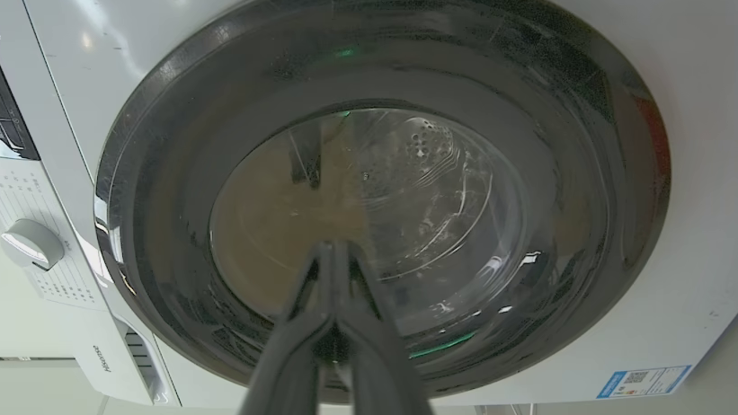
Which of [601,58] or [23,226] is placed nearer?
[601,58]

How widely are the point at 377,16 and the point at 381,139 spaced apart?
0.155 m

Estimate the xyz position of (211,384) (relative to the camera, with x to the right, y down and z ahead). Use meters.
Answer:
(-0.210, 0.236, 0.564)

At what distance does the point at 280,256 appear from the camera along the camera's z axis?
19.29 inches

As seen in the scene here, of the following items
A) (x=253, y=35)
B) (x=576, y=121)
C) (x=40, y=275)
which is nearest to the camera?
(x=253, y=35)

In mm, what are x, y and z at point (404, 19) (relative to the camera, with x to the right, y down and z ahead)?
(21, -113, 276)

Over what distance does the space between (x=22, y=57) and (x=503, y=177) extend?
41.0cm

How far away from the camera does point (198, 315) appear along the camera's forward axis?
45.6cm

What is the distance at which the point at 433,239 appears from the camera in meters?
0.503

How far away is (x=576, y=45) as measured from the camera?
30.0cm

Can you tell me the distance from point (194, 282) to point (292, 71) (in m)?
0.248

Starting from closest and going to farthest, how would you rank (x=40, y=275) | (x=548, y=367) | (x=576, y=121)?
(x=576, y=121), (x=40, y=275), (x=548, y=367)

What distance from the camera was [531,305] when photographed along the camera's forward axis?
47.6cm

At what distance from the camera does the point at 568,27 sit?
290mm

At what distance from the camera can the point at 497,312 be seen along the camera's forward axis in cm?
49.4

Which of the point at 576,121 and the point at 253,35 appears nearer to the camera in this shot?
the point at 253,35

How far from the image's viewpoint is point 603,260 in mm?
431

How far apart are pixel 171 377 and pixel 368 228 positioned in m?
0.335

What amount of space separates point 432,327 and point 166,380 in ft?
1.170

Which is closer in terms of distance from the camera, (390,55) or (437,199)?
(390,55)

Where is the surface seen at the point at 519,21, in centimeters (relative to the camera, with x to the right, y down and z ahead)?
(9.0, -11.3, 28.4)

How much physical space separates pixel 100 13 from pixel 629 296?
0.594 metres

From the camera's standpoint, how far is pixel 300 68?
0.296 metres
